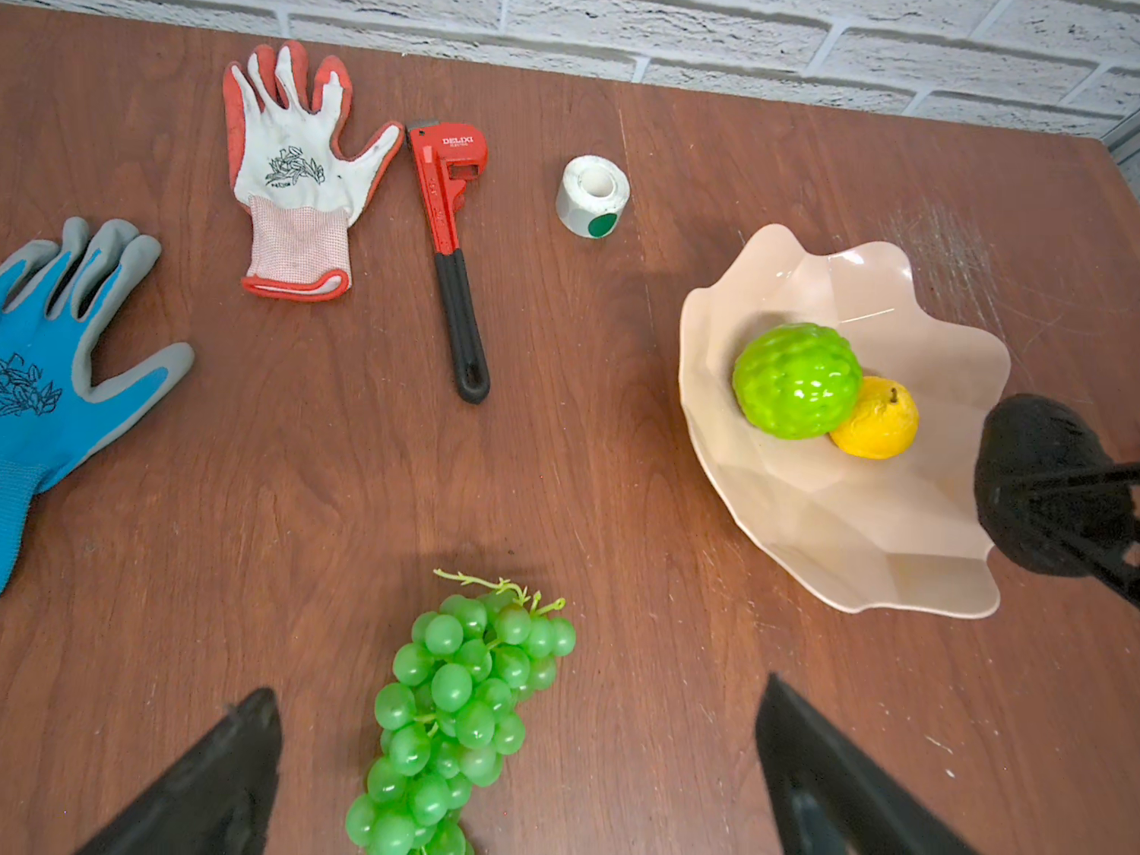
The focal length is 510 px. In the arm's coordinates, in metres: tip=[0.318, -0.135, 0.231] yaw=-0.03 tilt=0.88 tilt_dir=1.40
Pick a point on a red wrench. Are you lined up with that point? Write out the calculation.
Red wrench: pixel (451, 150)
Going straight down, the gripper lands at: (461, 676)
Error right in the picture ≈ -0.018 m
Error up in the picture ≈ 0.341 m
Picture right, in the arm's axes = (cos(yaw), sin(yaw)) = (cos(-0.03), sin(-0.03)) = (1.000, -0.030)
Picture up, in the arm's axes = (-sin(yaw), cos(yaw)) = (0.030, 1.000)
Move = error right · picture right + error up · picture up = -0.018 · (1.000, -0.030) + 0.341 · (0.030, 1.000) = (-0.008, 0.342) m
New position = tip + move = (0.318, -0.135) + (-0.008, 0.342) = (0.310, 0.207) m
Length of the move = √((-0.008)² + 0.342²) = 0.342 m
Lined up (within 0.02 m)? 0.342 ≥ 0.02, so no
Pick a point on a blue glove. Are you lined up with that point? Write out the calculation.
Blue glove: pixel (10, 416)
Going straight down, the gripper lands at: (461, 676)
Error right in the picture ≈ -0.254 m
Error up in the picture ≈ 0.125 m
Picture right, in the arm's axes = (cos(yaw), sin(yaw)) = (cos(-0.03), sin(-0.03)) = (1.000, -0.030)
Picture up, in the arm's axes = (-sin(yaw), cos(yaw)) = (0.030, 1.000)
Move = error right · picture right + error up · picture up = -0.254 · (1.000, -0.030) + 0.125 · (0.030, 1.000) = (-0.250, 0.133) m
New position = tip + move = (0.318, -0.135) + (-0.250, 0.133) = (0.068, -0.002) m
Length of the move = √((-0.250)² + 0.133²) = 0.283 m
Lined up (within 0.02 m)? 0.283 ≥ 0.02, so no
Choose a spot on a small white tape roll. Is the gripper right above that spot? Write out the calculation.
Small white tape roll: pixel (592, 197)
Going straight down, the gripper lands at: (461, 676)
Error right in the picture ≈ 0.091 m
Error up in the picture ≈ 0.307 m
Picture right, in the arm's axes = (cos(yaw), sin(yaw)) = (cos(-0.03), sin(-0.03)) = (1.000, -0.030)
Picture up, in the arm's axes = (-sin(yaw), cos(yaw)) = (0.030, 1.000)
Move = error right · picture right + error up · picture up = 0.091 · (1.000, -0.030) + 0.307 · (0.030, 1.000) = (0.100, 0.304) m
New position = tip + move = (0.318, -0.135) + (0.100, 0.304) = (0.418, 0.169) m
Length of the move = √(0.100² + 0.304²) = 0.320 m
Lined up (within 0.02 m)? 0.320 ≥ 0.02, so no
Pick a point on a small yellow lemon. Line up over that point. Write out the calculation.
Small yellow lemon: pixel (876, 435)
Going straight down, the gripper lands at: (461, 676)
Error right in the picture ≈ 0.276 m
Error up in the picture ≈ 0.132 m
Picture right, in the arm's axes = (cos(yaw), sin(yaw)) = (cos(-0.03), sin(-0.03)) = (1.000, -0.030)
Picture up, in the arm's axes = (-sin(yaw), cos(yaw)) = (0.030, 1.000)
Move = error right · picture right + error up · picture up = 0.276 · (1.000, -0.030) + 0.132 · (0.030, 1.000) = (0.280, 0.124) m
New position = tip + move = (0.318, -0.135) + (0.280, 0.124) = (0.598, -0.011) m
Length of the move = √(0.280² + 0.124²) = 0.306 m
Already lined up (within 0.02 m)? 0.306 ≥ 0.02, so no
